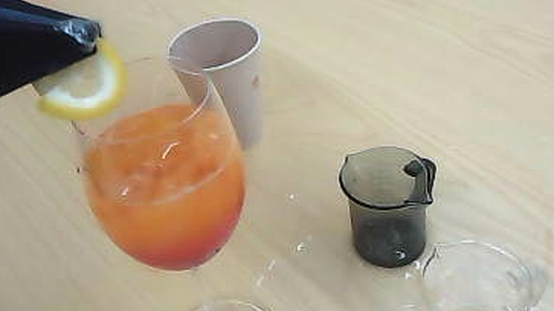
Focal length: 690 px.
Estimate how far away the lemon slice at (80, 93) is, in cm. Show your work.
Actual size ≈ 4.2 cm
Edge pixels: (50, 115), (123, 62)
Apparent size = √((123 - 50)² + (115 - 62)²) = 90 px
Distance from the camera = focal length × actual size / apparent size = 690 × 4.2 / 90 = 32.2 cm
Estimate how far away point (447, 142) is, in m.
0.557
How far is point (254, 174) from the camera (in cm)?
55.7
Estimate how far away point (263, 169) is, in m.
0.559
